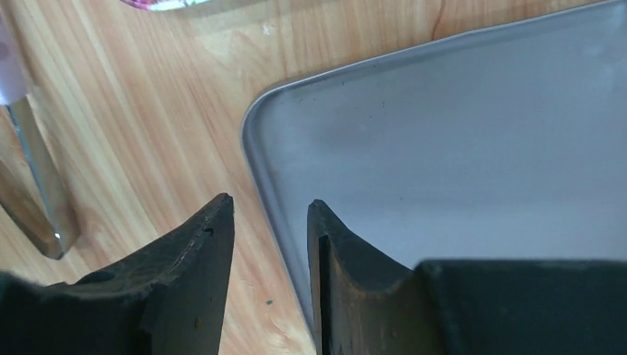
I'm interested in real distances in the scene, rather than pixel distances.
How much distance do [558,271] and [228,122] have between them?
147mm

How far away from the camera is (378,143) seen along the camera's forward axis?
0.563 ft

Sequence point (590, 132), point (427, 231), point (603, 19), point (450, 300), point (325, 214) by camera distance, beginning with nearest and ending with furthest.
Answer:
point (450, 300)
point (325, 214)
point (603, 19)
point (590, 132)
point (427, 231)

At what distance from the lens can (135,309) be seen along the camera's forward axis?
0.181 feet

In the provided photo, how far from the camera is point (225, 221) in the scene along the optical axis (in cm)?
13.4

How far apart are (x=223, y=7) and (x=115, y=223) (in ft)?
0.402

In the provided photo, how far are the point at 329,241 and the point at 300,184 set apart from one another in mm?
84

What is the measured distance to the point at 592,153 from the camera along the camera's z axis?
17.3 centimetres

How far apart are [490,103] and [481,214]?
0.055 meters

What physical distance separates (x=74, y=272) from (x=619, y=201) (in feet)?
0.898

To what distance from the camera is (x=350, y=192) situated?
18.5 centimetres

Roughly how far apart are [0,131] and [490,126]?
21.6cm

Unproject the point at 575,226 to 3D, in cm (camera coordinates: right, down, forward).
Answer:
(12.1, 2.2, 19.3)

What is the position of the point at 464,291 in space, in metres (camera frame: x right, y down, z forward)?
(0.012, 0.009, 0.034)

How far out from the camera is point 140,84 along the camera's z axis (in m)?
0.159

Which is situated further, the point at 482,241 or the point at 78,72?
the point at 482,241

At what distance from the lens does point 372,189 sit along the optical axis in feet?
0.601

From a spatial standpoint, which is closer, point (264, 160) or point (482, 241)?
point (264, 160)

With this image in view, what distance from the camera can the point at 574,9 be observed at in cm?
14.2

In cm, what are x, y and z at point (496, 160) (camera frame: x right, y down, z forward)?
(7.8, -0.8, 17.5)

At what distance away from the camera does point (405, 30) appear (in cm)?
14.8

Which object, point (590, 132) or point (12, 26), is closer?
point (12, 26)

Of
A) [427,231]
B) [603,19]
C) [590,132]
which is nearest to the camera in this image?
[603,19]
